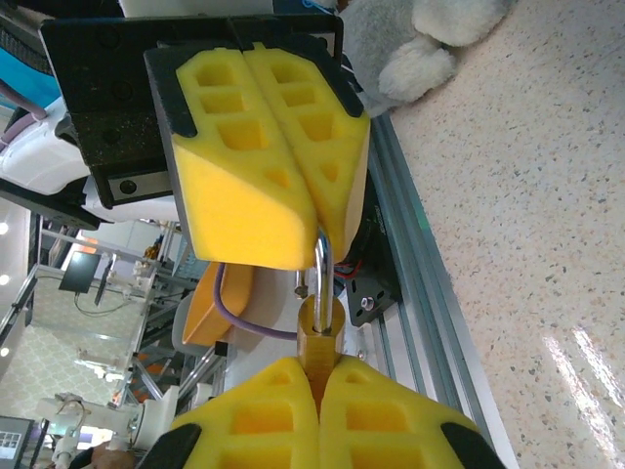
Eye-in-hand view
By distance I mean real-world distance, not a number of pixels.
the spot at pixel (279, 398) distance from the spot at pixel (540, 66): 33.2 cm
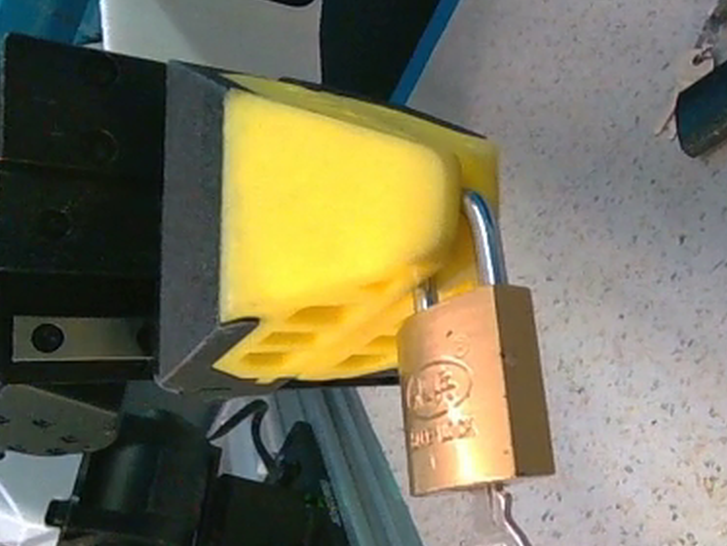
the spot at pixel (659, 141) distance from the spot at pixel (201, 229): 25.9 cm
